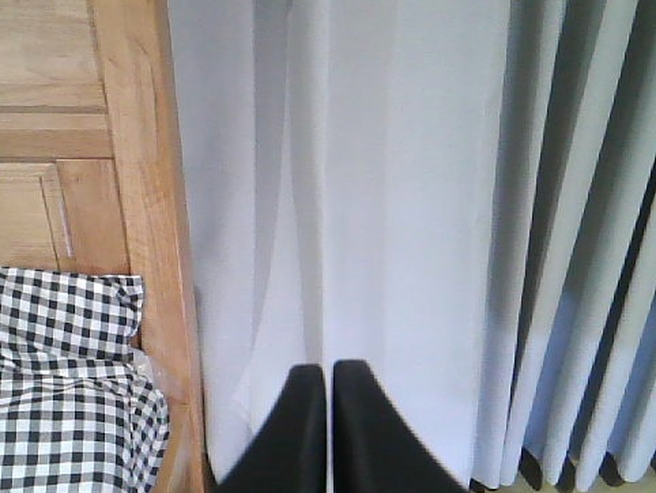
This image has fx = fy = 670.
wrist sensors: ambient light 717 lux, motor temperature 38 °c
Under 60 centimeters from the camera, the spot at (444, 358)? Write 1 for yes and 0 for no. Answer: 0
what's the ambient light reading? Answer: the ambient light reading is 717 lux.
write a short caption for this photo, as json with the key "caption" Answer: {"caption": "a long pale curtain hanging beside a wooden bed frame with checked fabric"}
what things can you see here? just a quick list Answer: curtain, wooden frame, checked fabric, dark gripper
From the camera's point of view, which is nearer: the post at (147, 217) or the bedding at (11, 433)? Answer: bedding
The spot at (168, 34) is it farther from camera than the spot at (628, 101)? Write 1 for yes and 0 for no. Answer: 0
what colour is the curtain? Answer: white or pale grey
